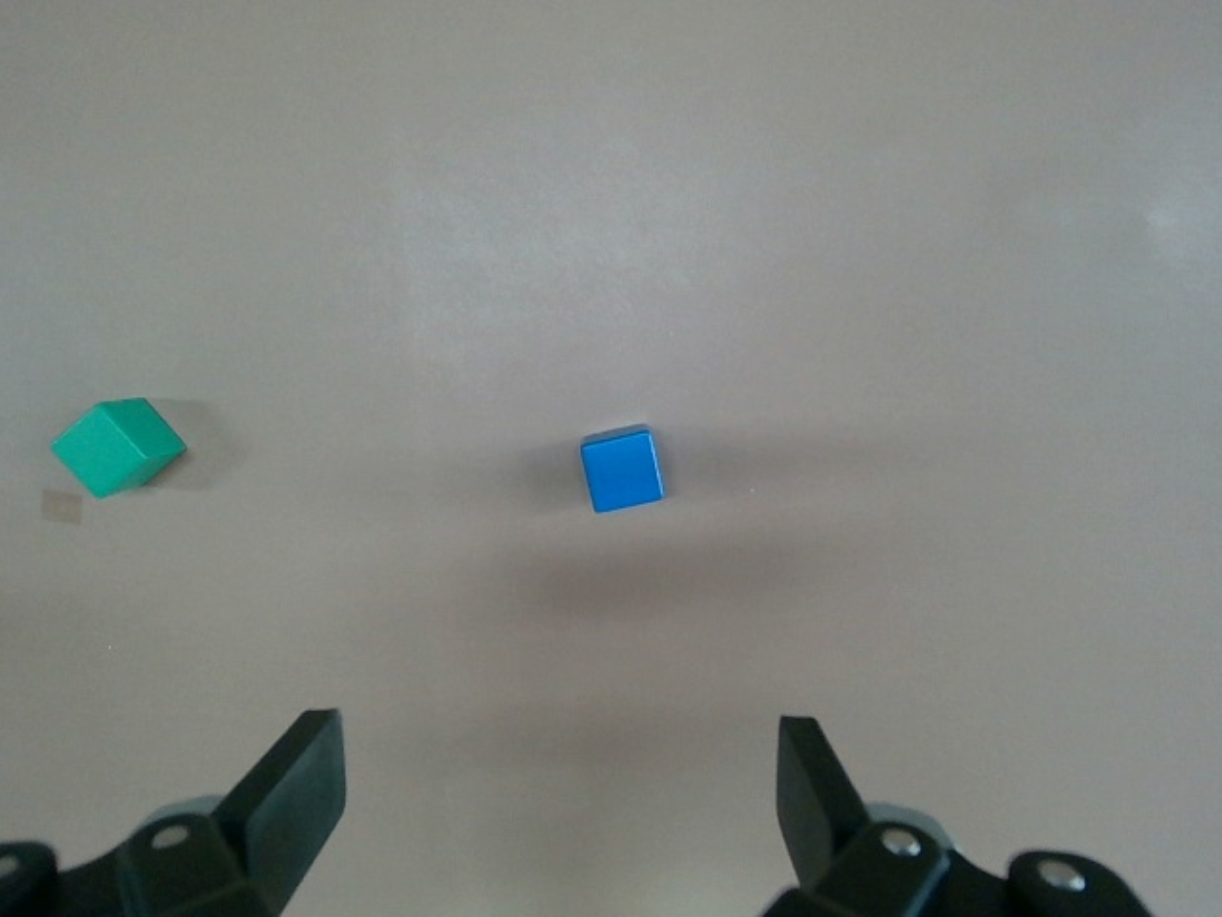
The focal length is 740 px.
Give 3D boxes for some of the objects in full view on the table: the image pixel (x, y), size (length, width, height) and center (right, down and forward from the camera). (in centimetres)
green cube: [117, 446]; [5.8, 5.8, 4.8]; [-34.5, -0.7, 52.9] cm

